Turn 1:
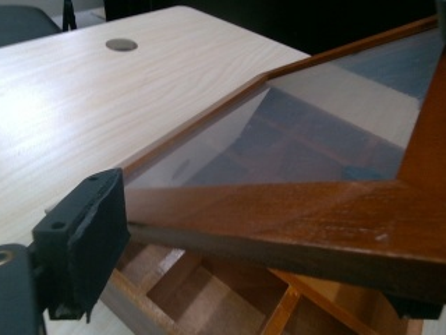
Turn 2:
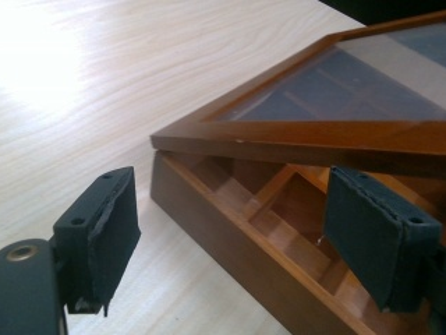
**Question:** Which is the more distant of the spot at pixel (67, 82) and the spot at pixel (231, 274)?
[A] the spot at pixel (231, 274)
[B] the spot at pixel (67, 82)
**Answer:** [B] the spot at pixel (67, 82)

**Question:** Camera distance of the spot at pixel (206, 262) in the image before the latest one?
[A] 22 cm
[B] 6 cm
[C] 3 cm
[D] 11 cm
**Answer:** [A] 22 cm

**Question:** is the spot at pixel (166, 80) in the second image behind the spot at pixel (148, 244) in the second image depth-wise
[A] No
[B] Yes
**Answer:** [B] Yes

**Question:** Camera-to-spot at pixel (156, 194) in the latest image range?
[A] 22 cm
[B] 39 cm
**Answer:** [A] 22 cm

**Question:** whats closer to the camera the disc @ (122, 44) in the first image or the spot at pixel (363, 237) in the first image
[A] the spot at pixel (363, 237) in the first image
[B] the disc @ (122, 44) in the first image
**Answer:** [A] the spot at pixel (363, 237) in the first image

